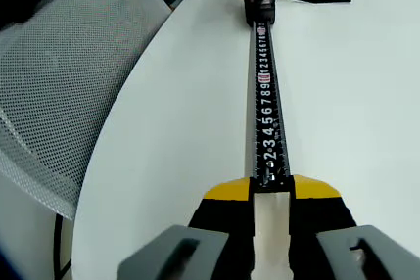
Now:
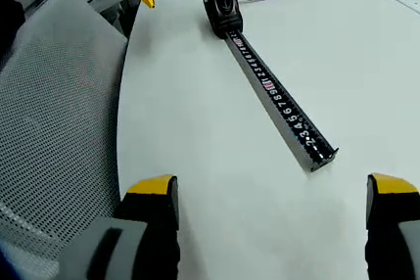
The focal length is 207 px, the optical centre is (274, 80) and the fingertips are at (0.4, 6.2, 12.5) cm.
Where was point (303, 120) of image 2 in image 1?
[276, 127]
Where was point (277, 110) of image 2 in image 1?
[255, 106]
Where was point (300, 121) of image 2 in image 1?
[272, 127]
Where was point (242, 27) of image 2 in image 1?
[273, 20]
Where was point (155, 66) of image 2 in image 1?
[180, 40]
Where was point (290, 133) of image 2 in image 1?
[256, 137]
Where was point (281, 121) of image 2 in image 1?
[254, 121]
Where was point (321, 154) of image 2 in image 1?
[273, 176]
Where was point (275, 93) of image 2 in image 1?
[266, 88]
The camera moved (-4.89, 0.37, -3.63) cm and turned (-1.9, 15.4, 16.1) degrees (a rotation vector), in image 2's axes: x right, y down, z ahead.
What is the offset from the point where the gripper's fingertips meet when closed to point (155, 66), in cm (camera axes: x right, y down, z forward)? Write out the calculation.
Match in image 1: (180, 40)
Lens distortion: too large to triangulate
Depth ≈ 28.2 cm
Right of the camera ≈ -18.4 cm
Down from the camera ≈ -2.3 cm
From the fingertips = (right, down, depth) - fingertips = (-18.4, -2.3, 28.2) - (0.4, 6.2, 12.5) = (-18.8, -8.5, 15.7) cm
Between the fingers? no
